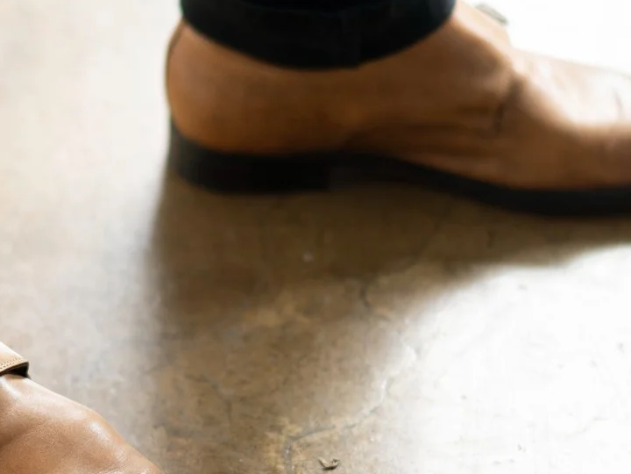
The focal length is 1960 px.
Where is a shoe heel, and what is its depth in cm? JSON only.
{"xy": [245, 168], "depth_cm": 100.3}
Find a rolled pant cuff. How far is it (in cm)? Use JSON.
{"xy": [322, 26], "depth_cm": 95.6}
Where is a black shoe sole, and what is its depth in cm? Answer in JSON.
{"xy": [421, 175], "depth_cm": 100.9}
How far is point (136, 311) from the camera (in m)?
0.949
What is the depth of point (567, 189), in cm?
98.7
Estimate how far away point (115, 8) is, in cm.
114.7
